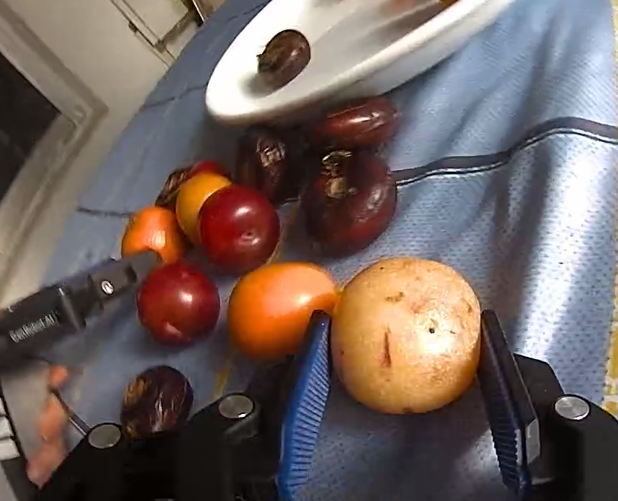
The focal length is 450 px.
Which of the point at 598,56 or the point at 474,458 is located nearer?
the point at 474,458

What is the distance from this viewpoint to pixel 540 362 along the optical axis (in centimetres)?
8.7

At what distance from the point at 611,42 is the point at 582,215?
3.55 inches

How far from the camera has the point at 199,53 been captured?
56.7cm

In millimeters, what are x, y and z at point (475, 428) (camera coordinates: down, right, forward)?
(49, 42, 109)

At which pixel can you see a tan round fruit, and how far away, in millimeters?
(406, 335), 103 millimeters

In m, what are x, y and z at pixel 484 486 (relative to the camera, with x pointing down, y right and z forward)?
(0.062, 0.042, 0.099)

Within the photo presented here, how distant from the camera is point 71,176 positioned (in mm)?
1242

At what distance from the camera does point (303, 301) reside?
144 mm

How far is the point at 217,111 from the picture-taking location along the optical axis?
0.251 meters

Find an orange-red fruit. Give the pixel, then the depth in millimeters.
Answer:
(275,307), 146 millimeters

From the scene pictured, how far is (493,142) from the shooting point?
0.159m

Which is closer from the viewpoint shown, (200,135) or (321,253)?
(321,253)

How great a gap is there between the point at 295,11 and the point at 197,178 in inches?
8.01

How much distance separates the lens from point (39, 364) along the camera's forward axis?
0.237 meters

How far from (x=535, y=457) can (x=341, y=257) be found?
0.125 metres

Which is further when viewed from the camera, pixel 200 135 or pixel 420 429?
pixel 200 135

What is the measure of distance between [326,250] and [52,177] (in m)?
1.345

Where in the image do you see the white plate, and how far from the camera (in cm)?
(389, 53), 16.6 cm

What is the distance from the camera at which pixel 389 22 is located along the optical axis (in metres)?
0.252
